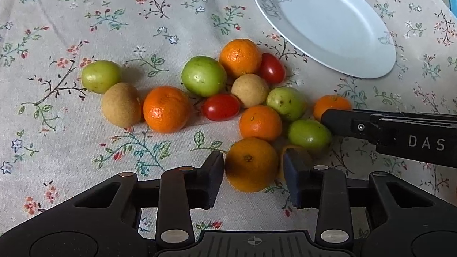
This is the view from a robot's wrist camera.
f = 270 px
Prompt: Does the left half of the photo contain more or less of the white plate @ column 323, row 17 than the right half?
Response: less

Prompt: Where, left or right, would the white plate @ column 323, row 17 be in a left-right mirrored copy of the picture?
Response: left

